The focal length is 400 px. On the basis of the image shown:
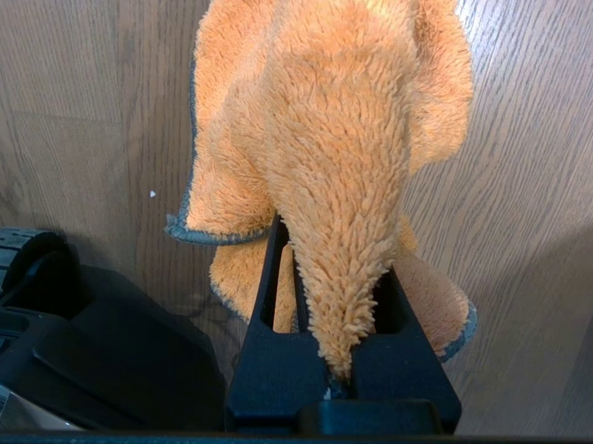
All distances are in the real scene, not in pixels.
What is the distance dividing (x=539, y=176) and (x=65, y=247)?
1.925ft

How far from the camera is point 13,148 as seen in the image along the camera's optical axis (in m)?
0.461

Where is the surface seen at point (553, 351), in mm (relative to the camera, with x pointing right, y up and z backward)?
(362, -183, -563)

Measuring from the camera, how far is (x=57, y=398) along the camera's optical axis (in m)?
0.303

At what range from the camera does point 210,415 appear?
47.4 centimetres

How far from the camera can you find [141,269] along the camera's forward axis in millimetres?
527

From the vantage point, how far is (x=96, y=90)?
428 mm

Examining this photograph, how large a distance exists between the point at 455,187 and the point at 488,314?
199mm

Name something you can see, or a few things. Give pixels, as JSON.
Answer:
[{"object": "orange cloth", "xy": [323, 135]}]

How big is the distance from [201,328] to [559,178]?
1.620ft

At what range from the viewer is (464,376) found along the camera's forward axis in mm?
592

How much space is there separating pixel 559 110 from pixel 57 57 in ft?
1.760

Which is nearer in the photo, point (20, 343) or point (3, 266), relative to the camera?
point (20, 343)

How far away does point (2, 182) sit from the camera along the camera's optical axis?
1.577 feet

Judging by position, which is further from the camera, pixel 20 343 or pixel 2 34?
pixel 2 34

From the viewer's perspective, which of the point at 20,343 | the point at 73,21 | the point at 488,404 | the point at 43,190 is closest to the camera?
the point at 20,343

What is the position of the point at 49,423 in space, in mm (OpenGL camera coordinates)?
(-190, -155, -297)

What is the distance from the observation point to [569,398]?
0.602 metres
